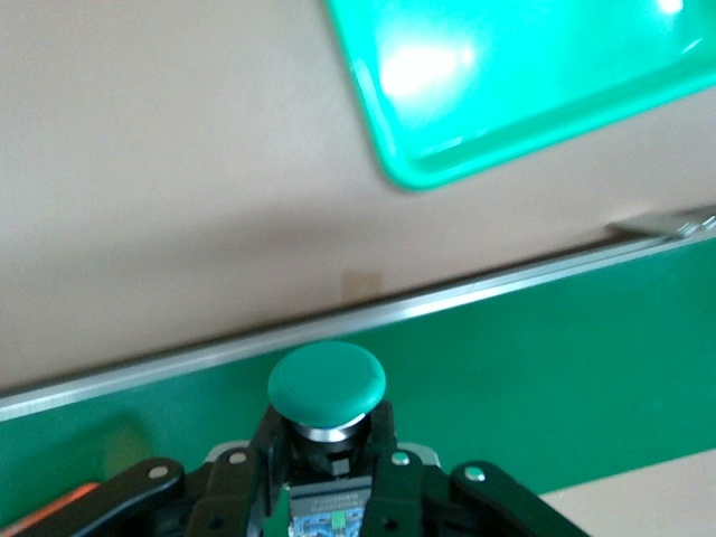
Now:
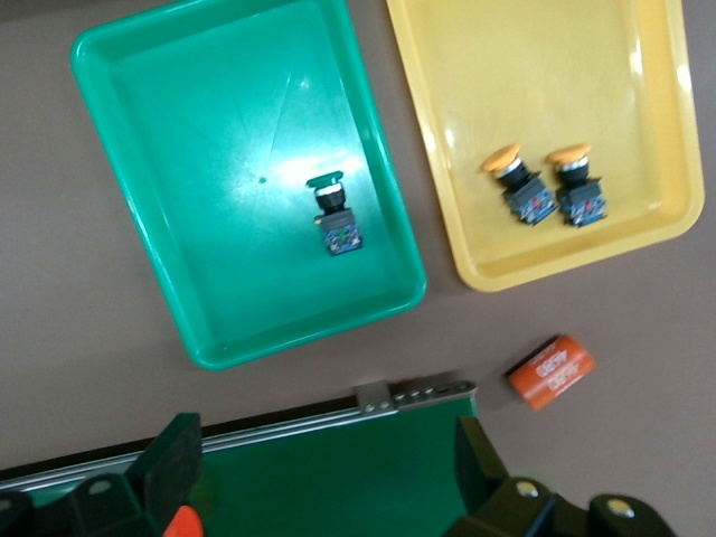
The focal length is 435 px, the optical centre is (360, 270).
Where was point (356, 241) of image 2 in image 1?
out of view
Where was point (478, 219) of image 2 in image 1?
out of view
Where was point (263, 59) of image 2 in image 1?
out of view
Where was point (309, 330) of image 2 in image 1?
[567, 121]
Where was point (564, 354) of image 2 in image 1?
out of view
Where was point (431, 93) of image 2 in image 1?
out of view
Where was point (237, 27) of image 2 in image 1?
out of view
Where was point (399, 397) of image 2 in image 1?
out of view
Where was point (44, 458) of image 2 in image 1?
[150, 347]
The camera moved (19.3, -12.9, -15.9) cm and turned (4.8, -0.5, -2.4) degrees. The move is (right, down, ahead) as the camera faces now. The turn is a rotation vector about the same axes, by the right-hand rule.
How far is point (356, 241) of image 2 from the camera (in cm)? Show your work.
Same point in image 1: out of view, so can't triangulate
Depth ≈ 42.2 cm
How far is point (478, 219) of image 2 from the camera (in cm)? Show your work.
Same point in image 1: out of view, so can't triangulate
Depth ≈ 45.3 cm
